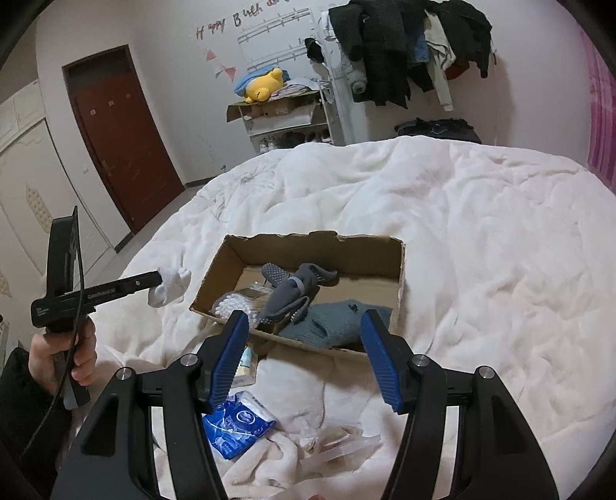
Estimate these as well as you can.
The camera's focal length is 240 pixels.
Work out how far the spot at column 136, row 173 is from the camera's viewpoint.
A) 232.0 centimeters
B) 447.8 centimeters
A)

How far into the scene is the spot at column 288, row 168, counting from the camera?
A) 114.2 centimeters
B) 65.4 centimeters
B)

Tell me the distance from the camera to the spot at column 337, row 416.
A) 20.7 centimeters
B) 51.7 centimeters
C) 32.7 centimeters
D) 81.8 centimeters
A)

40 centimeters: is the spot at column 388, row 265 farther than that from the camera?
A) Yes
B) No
B)

